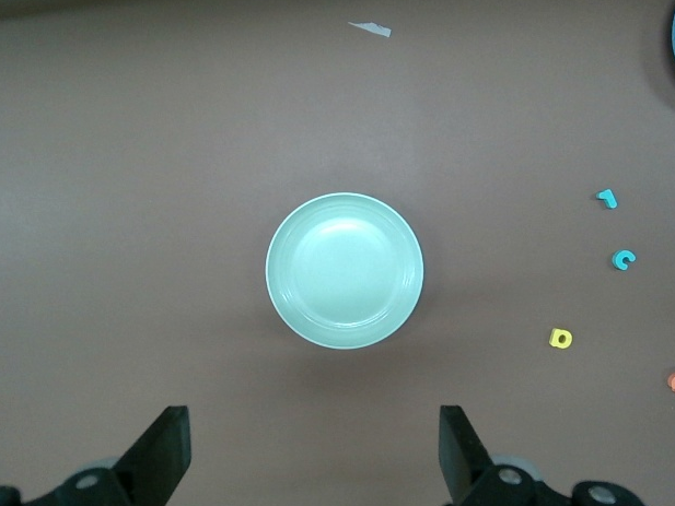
### How far is the surface at x=61, y=61 from me, looking through this camera?
The surface at x=61, y=61 sits about 0.550 metres away.

### How far is the surface at x=200, y=448 from me, looking through this camera?
The surface at x=200, y=448 sits about 0.582 metres away.

### How far is the surface at x=460, y=32 from me, looking through this camera?
The surface at x=460, y=32 sits about 0.525 metres away.

### How far is the surface at x=65, y=269 from me, looking through this camera?
The surface at x=65, y=269 sits about 0.571 metres away.

### How far is the surface at x=597, y=397 from me, looking through this camera?
The surface at x=597, y=397 sits about 0.553 metres away.

### How far is the surface at x=379, y=379 from me, looking through this camera?
The surface at x=379, y=379 sits about 0.564 metres away.

### Let me know the depth of the surface at x=175, y=25.
Estimated at 0.540 metres.

### Please give distance of the surface at x=379, y=379 from the surface at x=65, y=269.
That's roughly 0.448 metres.

